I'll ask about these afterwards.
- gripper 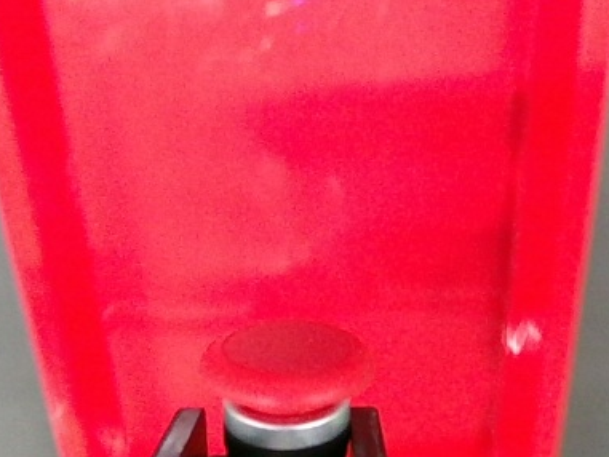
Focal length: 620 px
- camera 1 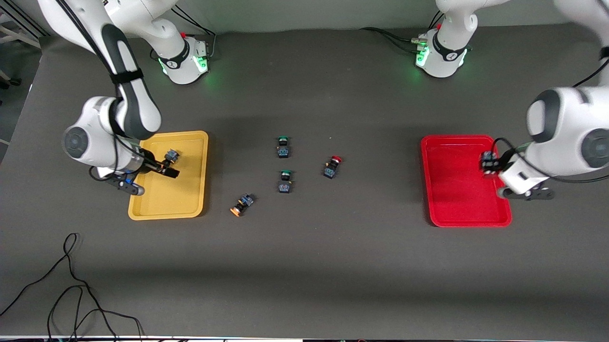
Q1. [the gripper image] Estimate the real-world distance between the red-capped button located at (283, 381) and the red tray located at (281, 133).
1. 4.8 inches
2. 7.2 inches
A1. 2

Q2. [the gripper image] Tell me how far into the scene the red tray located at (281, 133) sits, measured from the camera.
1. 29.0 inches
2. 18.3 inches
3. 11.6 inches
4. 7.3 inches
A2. 3

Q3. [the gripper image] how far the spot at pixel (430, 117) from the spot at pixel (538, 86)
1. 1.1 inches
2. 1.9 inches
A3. 2

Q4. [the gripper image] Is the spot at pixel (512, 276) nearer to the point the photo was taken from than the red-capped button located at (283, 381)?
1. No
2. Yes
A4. 1

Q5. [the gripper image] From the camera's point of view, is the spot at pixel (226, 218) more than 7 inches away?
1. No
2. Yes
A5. 2

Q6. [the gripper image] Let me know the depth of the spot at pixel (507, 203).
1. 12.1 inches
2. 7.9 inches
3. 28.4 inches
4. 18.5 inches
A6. 1

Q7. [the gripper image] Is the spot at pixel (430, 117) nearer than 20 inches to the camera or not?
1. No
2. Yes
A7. 2

